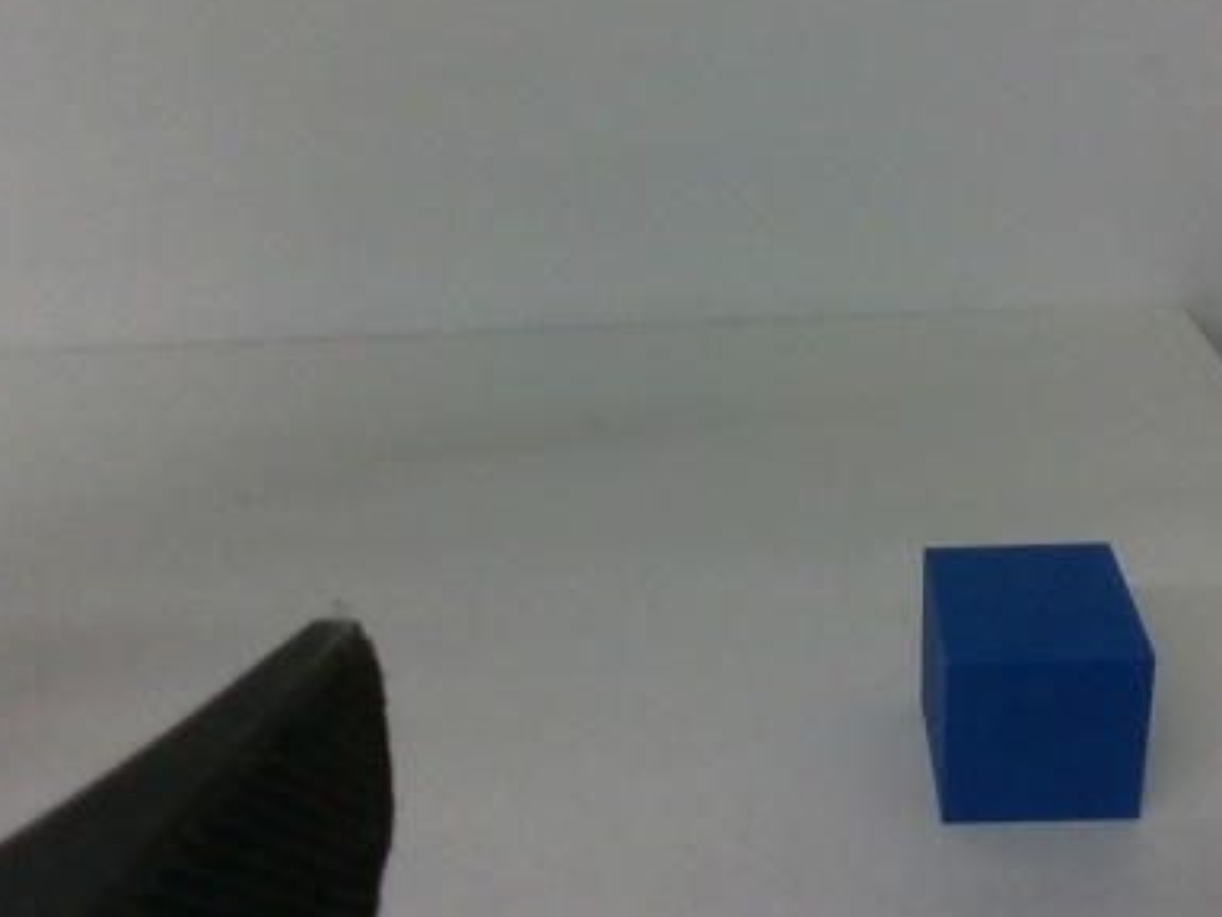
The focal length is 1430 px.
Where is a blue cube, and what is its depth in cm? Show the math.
Location: (1035, 682)
Edge pixels: (1035, 547), (1042, 820)
Apparent size = √((1042 - 1035)² + (820 - 547)²) = 273 px
Real size ≈ 6.8 cm
Depth = focal length × real size / apparent size = 1430 × 6.8 / 273 = 35.6 cm
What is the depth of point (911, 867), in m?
0.35
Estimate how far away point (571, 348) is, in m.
0.64
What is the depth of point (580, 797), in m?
0.38
